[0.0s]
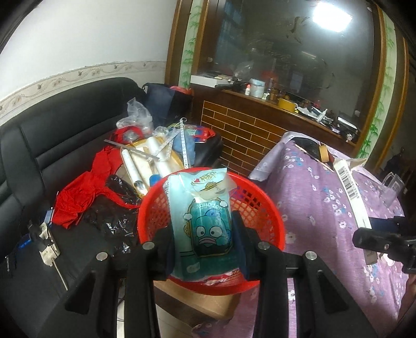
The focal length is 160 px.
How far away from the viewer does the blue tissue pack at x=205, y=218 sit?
10.0cm or so.
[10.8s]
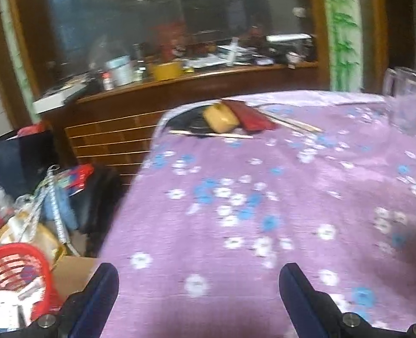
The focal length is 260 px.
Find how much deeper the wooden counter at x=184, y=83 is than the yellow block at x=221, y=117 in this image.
The gap is 33.1cm.
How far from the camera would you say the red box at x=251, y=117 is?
The camera is 58.8cm from the red box at x=251, y=117.
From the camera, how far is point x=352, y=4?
About 81.1cm from the camera.
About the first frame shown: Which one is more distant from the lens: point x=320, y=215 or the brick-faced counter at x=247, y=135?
That would be the brick-faced counter at x=247, y=135.
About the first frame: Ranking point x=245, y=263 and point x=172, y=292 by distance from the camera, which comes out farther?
Point x=172, y=292 is deeper.
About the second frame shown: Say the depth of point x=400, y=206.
That's 29.9cm.
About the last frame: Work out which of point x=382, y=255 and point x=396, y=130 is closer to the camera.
The closer one is point x=382, y=255.
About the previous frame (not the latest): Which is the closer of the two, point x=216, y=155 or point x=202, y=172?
Point x=202, y=172 is closer.
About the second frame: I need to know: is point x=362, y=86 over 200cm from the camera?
No.
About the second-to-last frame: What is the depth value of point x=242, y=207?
About 29.1cm.
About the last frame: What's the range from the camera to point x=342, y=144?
47.4cm, roughly.
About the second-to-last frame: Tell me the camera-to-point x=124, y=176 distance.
Depth: 66.1cm.
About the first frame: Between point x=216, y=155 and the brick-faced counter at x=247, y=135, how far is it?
About 24.4cm apart.
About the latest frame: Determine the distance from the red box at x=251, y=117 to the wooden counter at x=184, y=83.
Around 39.7cm, point to point.
